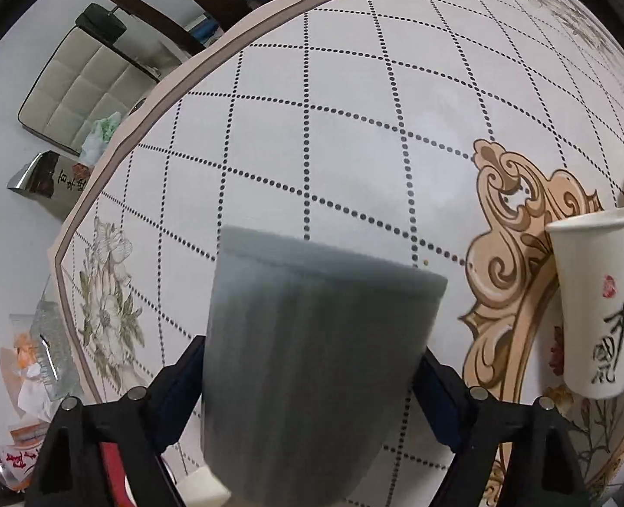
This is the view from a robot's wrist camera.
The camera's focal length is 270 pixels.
depth at the grey cup @ (313, 373) = 6.6 centimeters
measured depth of the spot at (412, 422) = 12.1 centimeters
the spot at (418, 95) depth = 13.6 centimeters
